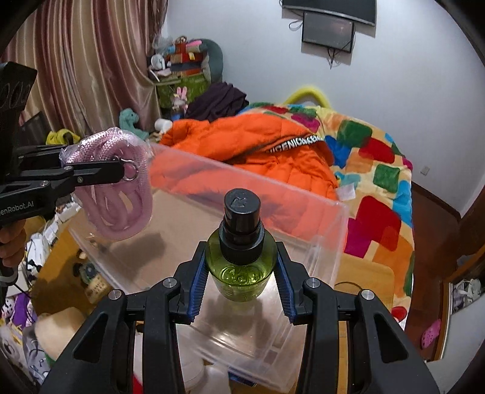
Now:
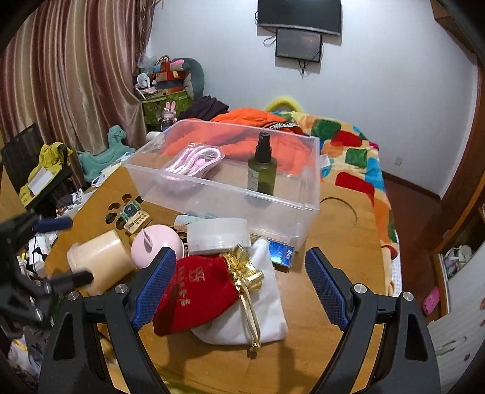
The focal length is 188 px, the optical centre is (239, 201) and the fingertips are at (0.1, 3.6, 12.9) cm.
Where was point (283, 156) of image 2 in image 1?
[291, 204]
